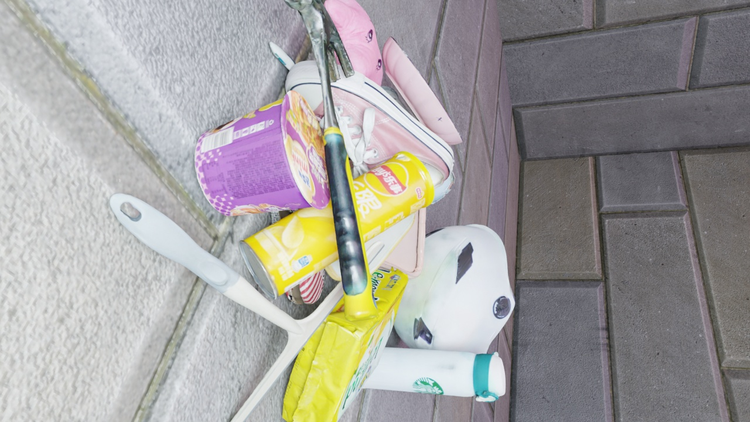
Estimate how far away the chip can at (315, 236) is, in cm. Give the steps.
Edges: (250, 273), (432, 171)
Actual size parallel to the image plane ≈ 22.6 cm
Size in pixels = sqrt((432 - 250)^2 + (273 - 171)^2) = 209 px
Focal length ≈ 540 px
Distance from the camera = focal length * actual size / size in pixels = 540 * 22.6 / 209 = 58.4 cm
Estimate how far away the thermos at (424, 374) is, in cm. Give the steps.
Edges: (363, 382), (505, 389)
Actual size parallel to the image plane ≈ 21.6 cm
Size in pixels = sqrt((505 - 363)^2 + (389 - 382)^2) = 142 px
Distance from the camera = focal length * actual size / size in pixels = 540 * 21.6 / 142 = 82.1 cm
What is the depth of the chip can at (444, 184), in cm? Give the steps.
Edges: (385, 85), (436, 203)
Actual size parallel to the image plane ≈ 19.6 cm
Size in pixels = sqrt((436 - 385)^2 + (203 - 85)^2) = 129 px
Distance from the camera = focal length * actual size / size in pixels = 540 * 19.6 / 129 = 82.0 cm
